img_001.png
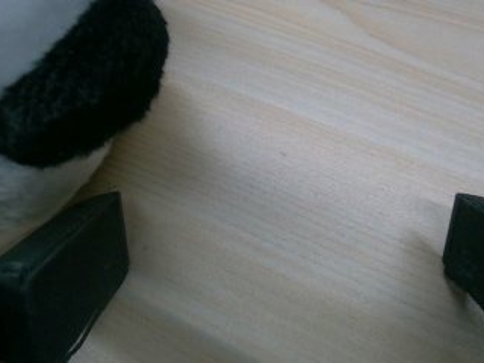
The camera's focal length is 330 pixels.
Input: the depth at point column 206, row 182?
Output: Around 11.1 cm
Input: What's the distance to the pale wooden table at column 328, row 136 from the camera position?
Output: Around 11.7 cm
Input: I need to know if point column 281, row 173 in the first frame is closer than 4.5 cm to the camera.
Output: No
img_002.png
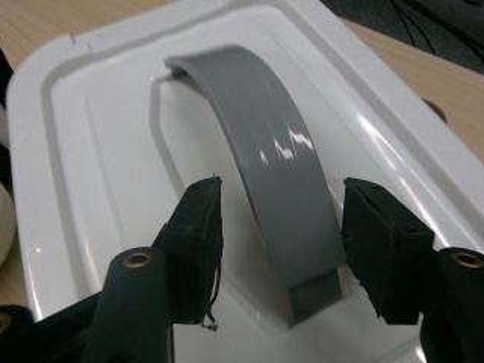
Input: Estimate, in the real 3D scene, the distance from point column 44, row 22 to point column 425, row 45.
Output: Around 126.7 cm
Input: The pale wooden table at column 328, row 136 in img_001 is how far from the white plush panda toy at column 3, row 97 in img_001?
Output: Around 9.4 cm
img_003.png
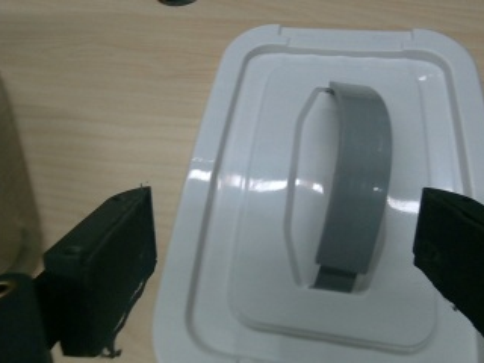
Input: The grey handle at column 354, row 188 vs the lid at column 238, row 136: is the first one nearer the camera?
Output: Yes
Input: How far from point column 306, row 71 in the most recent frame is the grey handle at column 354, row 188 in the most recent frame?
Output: Around 11.9 cm
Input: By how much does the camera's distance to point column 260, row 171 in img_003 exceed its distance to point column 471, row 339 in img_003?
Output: Around 5.3 cm
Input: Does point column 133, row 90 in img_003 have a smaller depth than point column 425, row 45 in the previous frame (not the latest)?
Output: Yes
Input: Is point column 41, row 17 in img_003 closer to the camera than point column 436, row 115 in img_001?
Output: No
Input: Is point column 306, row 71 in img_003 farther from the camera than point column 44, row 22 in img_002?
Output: No
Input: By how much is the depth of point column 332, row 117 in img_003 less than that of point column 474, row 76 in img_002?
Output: 10.4 cm
